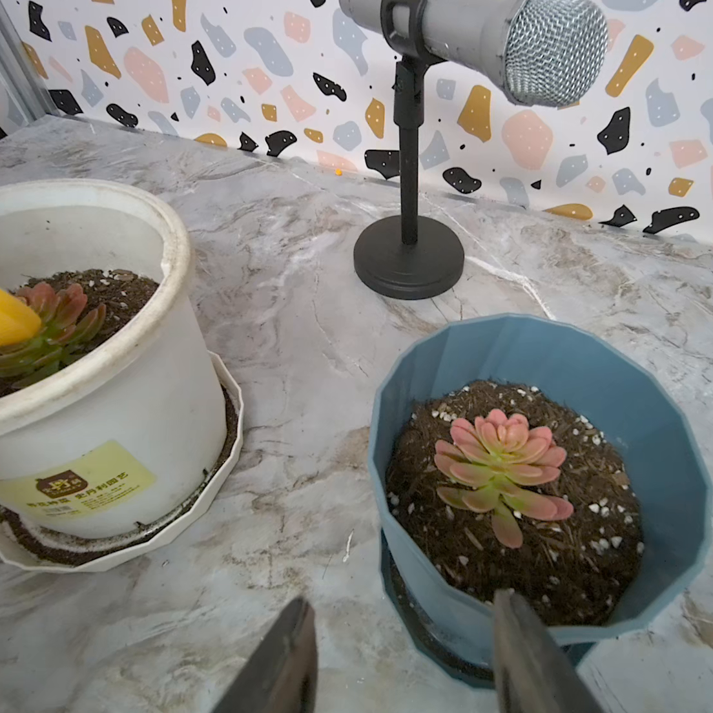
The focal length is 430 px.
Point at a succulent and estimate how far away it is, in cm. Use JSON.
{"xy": [501, 455], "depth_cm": 20.3}
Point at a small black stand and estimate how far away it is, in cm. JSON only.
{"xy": [406, 253], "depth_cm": 41.9}
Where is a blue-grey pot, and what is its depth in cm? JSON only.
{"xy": [505, 347], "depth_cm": 23.6}
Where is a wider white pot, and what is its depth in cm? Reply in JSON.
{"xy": [101, 444], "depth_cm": 20.7}
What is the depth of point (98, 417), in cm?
19.5
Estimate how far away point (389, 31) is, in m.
0.287
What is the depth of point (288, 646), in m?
0.078
